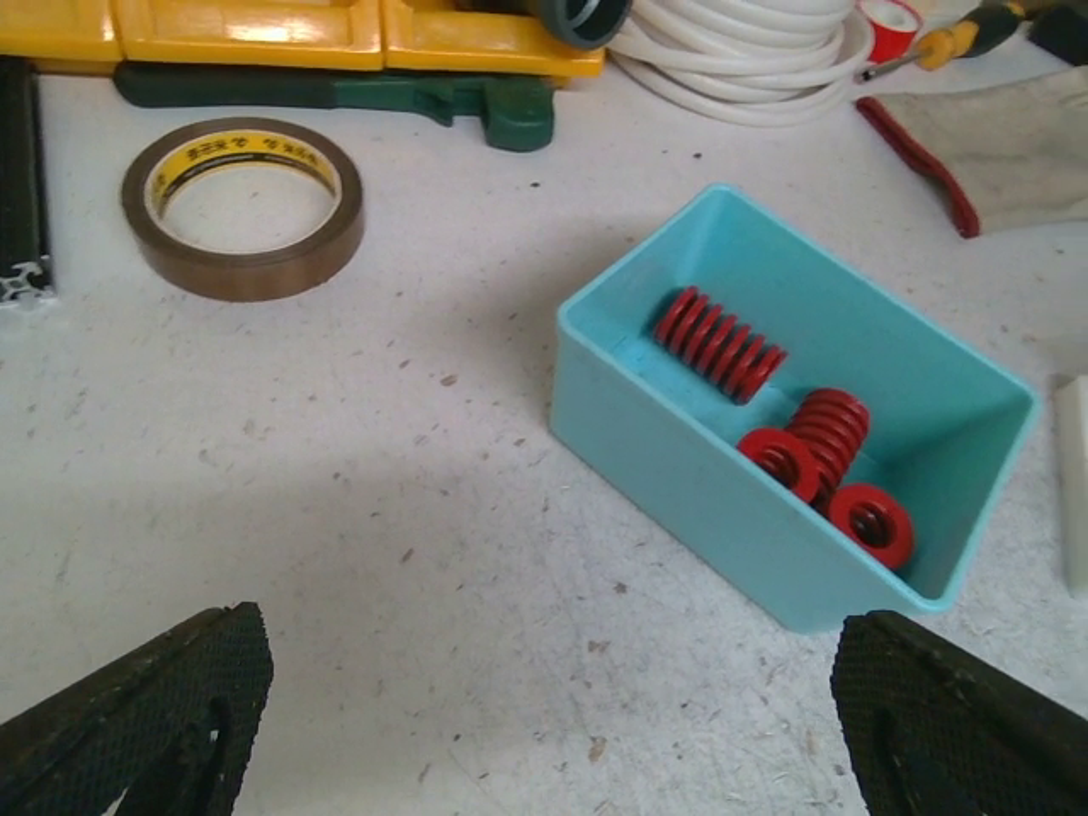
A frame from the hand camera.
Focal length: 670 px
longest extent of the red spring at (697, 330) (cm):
5
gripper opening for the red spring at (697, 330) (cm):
3
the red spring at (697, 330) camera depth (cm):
28
